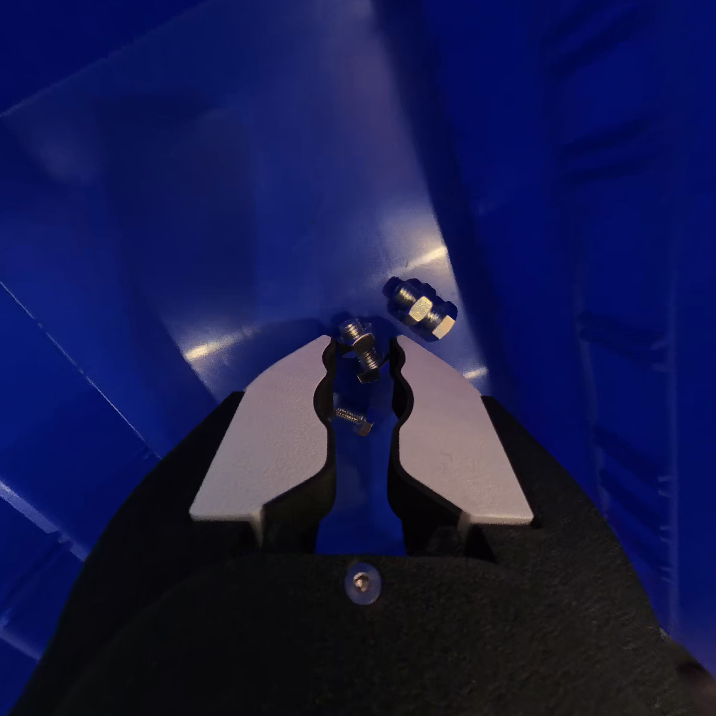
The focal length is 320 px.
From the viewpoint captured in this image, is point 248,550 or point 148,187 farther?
point 148,187

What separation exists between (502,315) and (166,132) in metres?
0.149

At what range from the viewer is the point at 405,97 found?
0.115 m

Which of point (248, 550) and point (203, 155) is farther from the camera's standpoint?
point (203, 155)

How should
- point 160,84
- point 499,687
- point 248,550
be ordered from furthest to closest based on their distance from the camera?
point 160,84, point 248,550, point 499,687

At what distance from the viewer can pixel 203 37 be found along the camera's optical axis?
106 mm

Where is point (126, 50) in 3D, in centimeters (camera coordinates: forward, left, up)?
(10.6, 7.4, 10.0)

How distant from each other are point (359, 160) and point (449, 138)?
0.115 ft

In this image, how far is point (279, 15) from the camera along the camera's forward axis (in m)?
0.105

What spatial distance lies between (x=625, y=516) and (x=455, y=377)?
92 mm

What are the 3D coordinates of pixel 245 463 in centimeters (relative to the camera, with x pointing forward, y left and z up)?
(7.3, 2.5, -2.4)

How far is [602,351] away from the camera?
0.311 feet

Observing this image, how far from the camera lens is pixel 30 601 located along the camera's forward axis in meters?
0.105

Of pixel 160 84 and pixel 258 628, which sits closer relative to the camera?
pixel 258 628

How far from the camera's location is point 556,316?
10.9 cm

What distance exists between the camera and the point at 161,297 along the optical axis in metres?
0.137

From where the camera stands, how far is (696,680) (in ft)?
0.960

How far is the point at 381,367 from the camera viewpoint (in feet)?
0.505

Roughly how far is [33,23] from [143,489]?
0.129m

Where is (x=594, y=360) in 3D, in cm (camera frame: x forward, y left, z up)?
(10.0, -7.6, -0.1)

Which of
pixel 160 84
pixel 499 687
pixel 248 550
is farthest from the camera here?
pixel 160 84

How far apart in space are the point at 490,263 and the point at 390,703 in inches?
5.35

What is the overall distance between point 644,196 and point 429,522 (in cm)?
8.2
